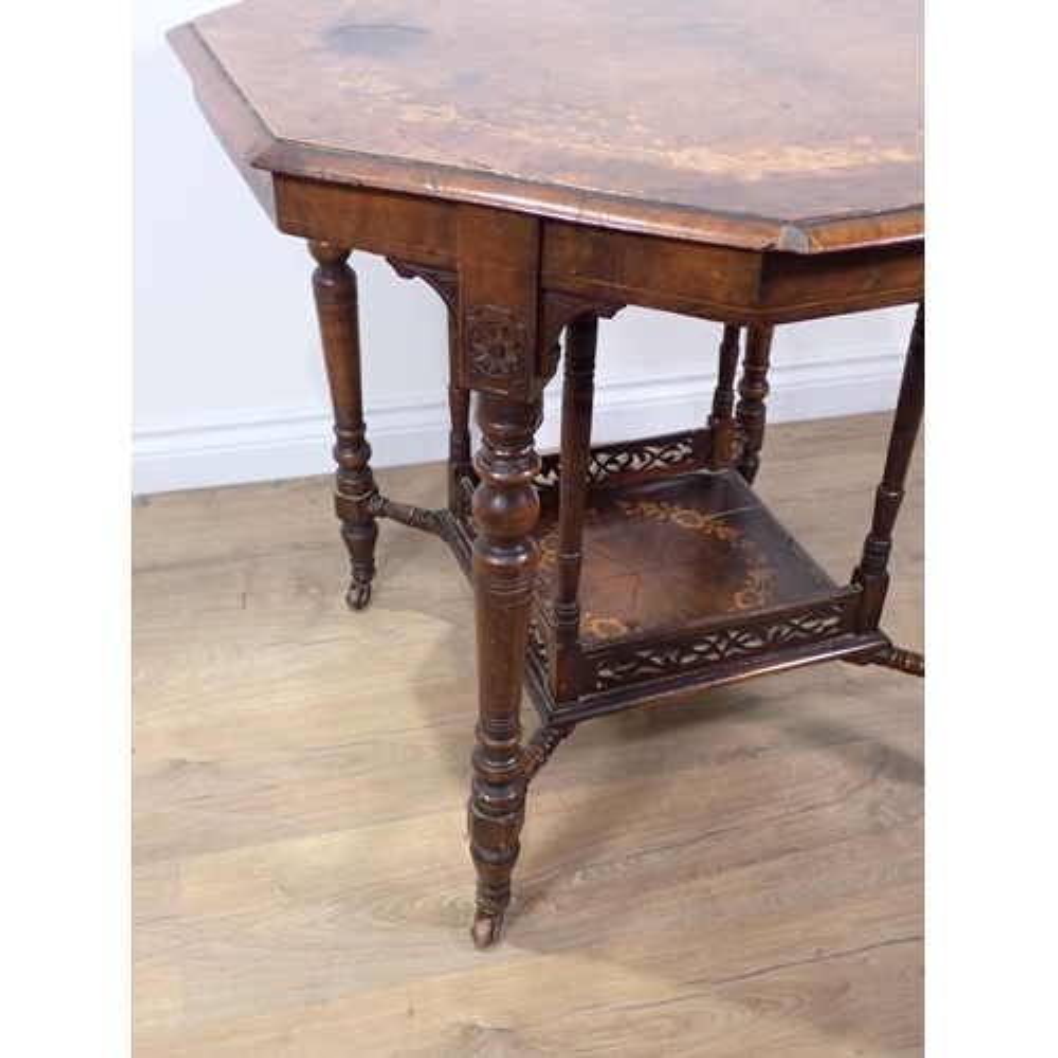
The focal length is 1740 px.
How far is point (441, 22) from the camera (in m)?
1.86
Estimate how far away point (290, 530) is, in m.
2.57
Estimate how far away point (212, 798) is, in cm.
205.7
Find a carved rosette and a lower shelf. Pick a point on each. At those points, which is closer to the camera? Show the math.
Carved rosette: at (496, 352), depth ≈ 151.2 cm
Lower shelf: at (676, 597), depth ≈ 208.2 cm
Comparison: 151.2 < 208.2
Closer to the camera: carved rosette
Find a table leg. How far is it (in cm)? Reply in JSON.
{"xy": [502, 644], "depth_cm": 169.5}
